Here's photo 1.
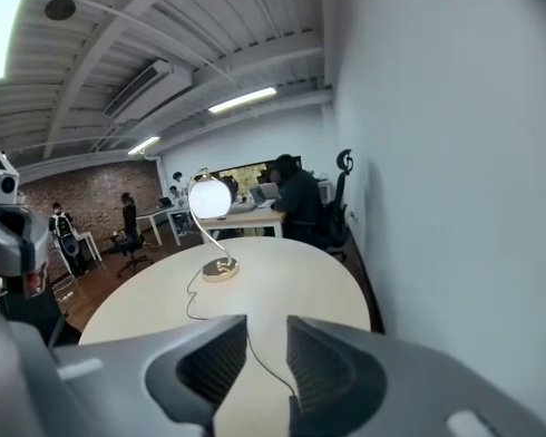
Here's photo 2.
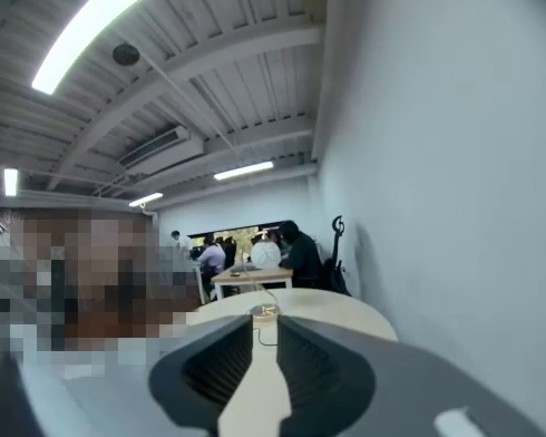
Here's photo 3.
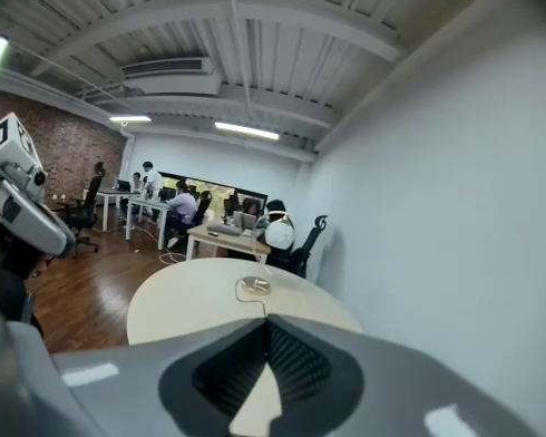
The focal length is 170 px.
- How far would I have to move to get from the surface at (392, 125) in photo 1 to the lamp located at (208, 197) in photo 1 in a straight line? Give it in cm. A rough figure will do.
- The distance separating the surface at (392, 125) in photo 1 and the lamp located at (208, 197) in photo 1 is roughly 96cm.
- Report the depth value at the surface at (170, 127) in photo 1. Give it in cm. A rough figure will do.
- The surface at (170, 127) in photo 1 is at a depth of 399cm.
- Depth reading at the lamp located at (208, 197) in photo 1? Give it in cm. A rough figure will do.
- The range from the camera to the lamp located at (208, 197) in photo 1 is 47cm.
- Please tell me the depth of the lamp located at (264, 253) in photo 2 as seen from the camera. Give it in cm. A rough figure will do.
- The distance from the camera to the lamp located at (264, 253) in photo 2 comes out to 67cm.
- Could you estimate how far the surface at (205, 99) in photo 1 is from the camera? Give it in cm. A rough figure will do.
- Along the camera's viewing axis, the surface at (205, 99) in photo 1 is 309cm out.
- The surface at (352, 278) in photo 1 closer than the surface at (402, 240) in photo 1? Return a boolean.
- true
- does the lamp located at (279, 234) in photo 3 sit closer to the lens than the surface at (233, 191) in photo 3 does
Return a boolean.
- true
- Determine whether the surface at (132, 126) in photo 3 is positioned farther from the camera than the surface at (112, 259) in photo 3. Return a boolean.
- true
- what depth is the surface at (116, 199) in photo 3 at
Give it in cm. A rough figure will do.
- The image puts the surface at (116, 199) in photo 3 at a depth of 404cm.
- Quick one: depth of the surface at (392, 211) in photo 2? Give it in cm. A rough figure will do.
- The range from the camera to the surface at (392, 211) in photo 2 is 94cm.
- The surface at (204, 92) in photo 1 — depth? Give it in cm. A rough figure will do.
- The surface at (204, 92) in photo 1 appears at a camera distance of 281cm.
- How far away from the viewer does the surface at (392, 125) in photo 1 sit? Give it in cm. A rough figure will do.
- From the lens, the surface at (392, 125) in photo 1 is about 74cm away.
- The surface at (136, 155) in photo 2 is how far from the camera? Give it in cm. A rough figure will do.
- From the lens, the surface at (136, 155) in photo 2 is about 219cm away.
